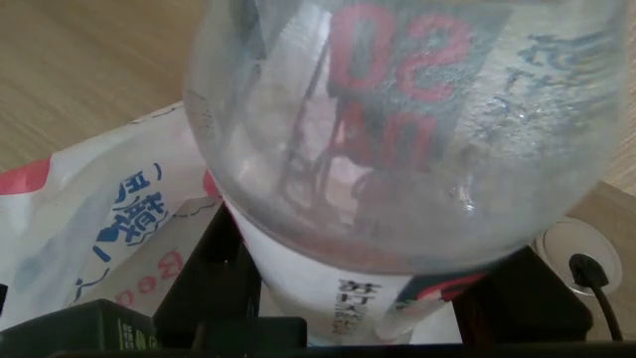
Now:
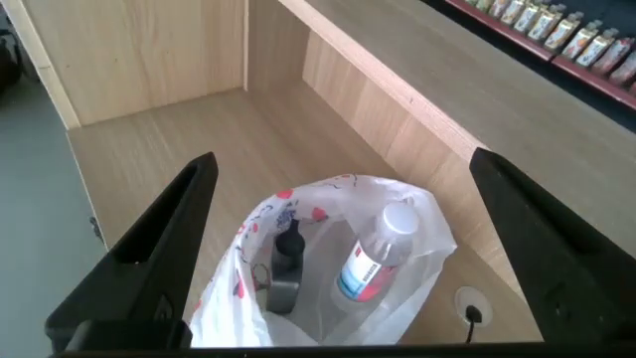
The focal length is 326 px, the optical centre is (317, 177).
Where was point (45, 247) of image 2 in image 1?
out of view
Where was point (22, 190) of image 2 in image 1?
out of view
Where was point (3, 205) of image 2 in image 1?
out of view
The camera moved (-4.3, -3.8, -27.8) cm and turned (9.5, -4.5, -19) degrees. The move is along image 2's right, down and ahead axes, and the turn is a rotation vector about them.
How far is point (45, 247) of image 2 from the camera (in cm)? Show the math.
In image 1: out of view, so can't triangulate
Depth by eye ≈ 94.9 cm
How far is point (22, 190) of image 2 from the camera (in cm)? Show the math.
In image 1: out of view, so can't triangulate
Depth by eye ≈ 104.0 cm
